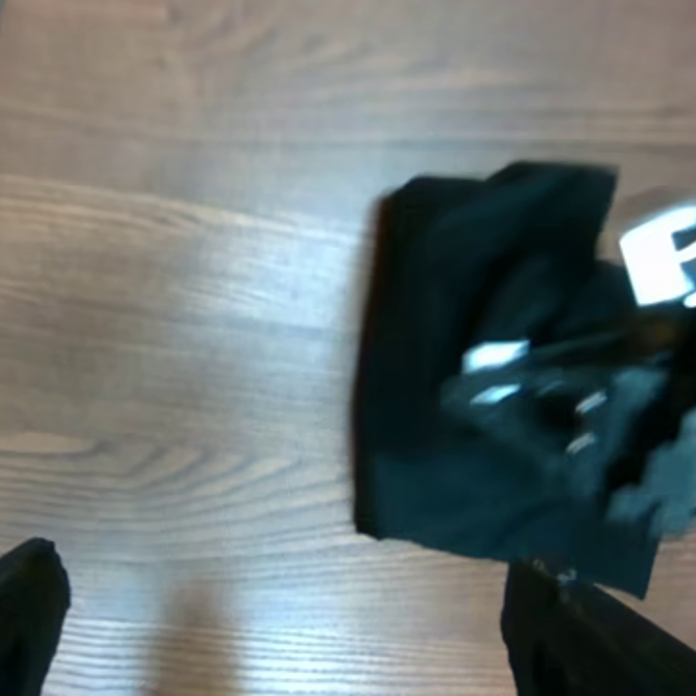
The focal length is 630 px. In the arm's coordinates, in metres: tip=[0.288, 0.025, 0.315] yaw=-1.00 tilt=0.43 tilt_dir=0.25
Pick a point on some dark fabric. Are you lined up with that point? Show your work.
Dark fabric: at (492, 273)
Spot straight below the gripper: (213, 373)
Gap right in the image: about 0.185 m
Gap up in the image: about 0.069 m
Image right, in the arm's axes = (cos(yaw), sin(yaw)) = (cos(-1.00), sin(-1.00)) = (0.540, -0.841)
Image up, in the arm's axes = (-sin(yaw), cos(yaw)) = (0.841, 0.540)
Move = gap right * image right + gap up * image up = 0.185 * (0.540, -0.841) + 0.069 * (0.841, 0.540) = (0.158, -0.118) m
Goal = tip + move = (0.288, 0.025) + (0.158, -0.118) = (0.446, -0.093) m
Distance to move = sqrt(0.158^2 + (-0.118)^2) = 0.197 m
Lined up (within 0.02 m)? 0.197 >= 0.02, so no
